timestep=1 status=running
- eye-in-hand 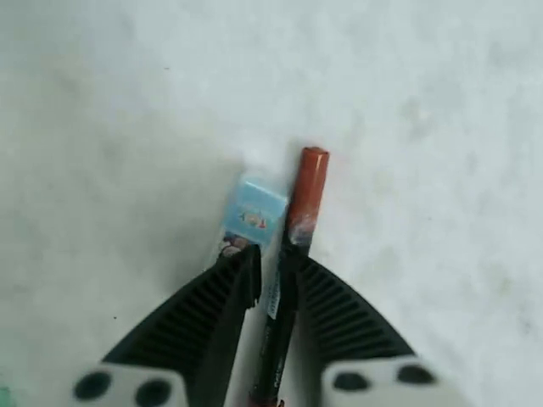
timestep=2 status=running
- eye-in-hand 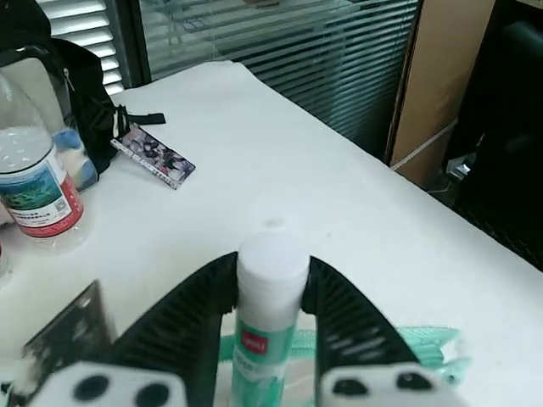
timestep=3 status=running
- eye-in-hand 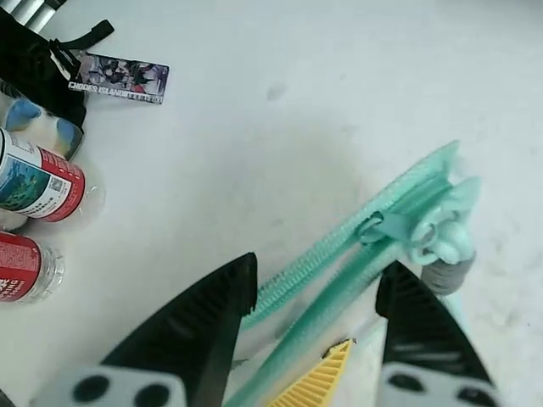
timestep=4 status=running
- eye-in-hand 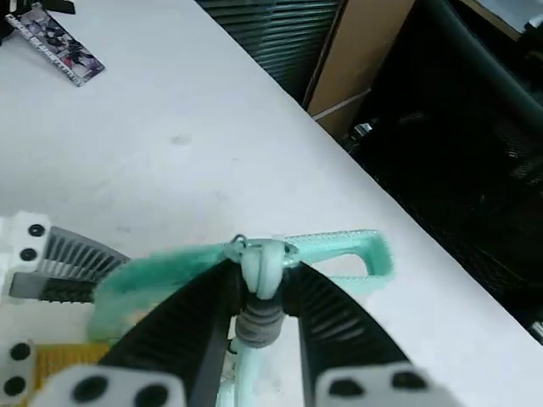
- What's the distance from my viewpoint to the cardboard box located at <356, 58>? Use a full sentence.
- From the lens, the cardboard box located at <356, 58> is about 1.32 m away.
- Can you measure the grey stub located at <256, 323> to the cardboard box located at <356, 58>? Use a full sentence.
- Taking depth into account, the grey stub located at <256, 323> and the cardboard box located at <356, 58> are 1.33 m apart.
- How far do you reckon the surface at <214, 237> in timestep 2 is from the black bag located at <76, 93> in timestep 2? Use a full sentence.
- A string stretched from the surface at <214, 237> in timestep 2 to the black bag located at <76, 93> in timestep 2 would measure 0.22 m.
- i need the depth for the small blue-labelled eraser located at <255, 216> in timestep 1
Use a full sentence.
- Seen from the camera, the small blue-labelled eraser located at <255, 216> in timestep 1 lies at a depth of 0.14 m.
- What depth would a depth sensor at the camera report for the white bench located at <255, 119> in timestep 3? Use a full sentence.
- Relative to the camera, the white bench located at <255, 119> in timestep 3 sits at a depth of 0.40 m.
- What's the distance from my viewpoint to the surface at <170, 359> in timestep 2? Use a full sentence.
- The range from the camera to the surface at <170, 359> in timestep 2 is 0.09 m.
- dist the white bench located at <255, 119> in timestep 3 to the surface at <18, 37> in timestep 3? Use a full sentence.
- From the white bench located at <255, 119> in timestep 3 to the surface at <18, 37> in timestep 3 it is 0.25 m.
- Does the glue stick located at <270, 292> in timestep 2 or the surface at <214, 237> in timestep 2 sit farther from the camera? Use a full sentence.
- Out of the glue stick located at <270, 292> in timestep 2 and the surface at <214, 237> in timestep 2, the one further from the camera is the surface at <214, 237> in timestep 2.
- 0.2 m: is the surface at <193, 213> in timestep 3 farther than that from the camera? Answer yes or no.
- Yes
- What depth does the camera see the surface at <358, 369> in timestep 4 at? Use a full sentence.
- The camera is separated from the surface at <358, 369> in timestep 4 by 0.08 m.
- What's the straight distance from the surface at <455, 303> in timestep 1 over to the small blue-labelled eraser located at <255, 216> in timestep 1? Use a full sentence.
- From the surface at <455, 303> in timestep 1 to the small blue-labelled eraser located at <255, 216> in timestep 1 it is 0.09 m.
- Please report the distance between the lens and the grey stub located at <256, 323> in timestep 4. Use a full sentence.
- The distance between the lens and the grey stub located at <256, 323> in timestep 4 is 0.14 m.
